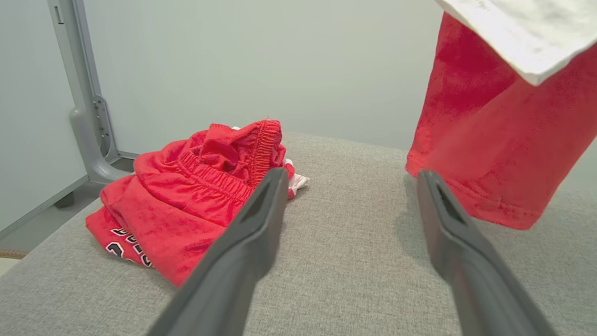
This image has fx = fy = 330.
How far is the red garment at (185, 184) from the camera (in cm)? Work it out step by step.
Physical span ~ 13.2 cm
Edges: (124, 257), (234, 129)
Span in the image = sqrt((234 - 124)**2 + (257 - 129)**2) = 169 px
Distance = focal length * physical span / span in the image = 330 * 13.2 / 169 = 25.8 cm
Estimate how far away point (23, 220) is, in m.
0.64
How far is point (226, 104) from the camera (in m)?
0.80
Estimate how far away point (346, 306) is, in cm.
23.2
